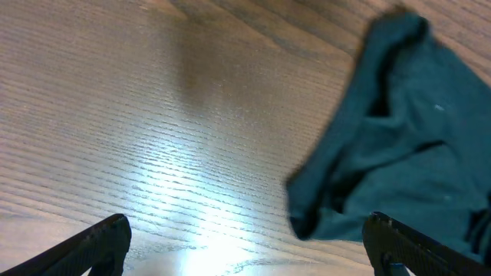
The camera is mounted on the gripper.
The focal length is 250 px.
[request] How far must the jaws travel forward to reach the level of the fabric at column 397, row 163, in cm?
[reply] Around 12.7 centimetres forward.
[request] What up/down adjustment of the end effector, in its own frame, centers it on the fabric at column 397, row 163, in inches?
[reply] You'd move 2.0 inches down.
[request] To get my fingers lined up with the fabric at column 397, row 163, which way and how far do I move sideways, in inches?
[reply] It's 5.5 inches to the right.
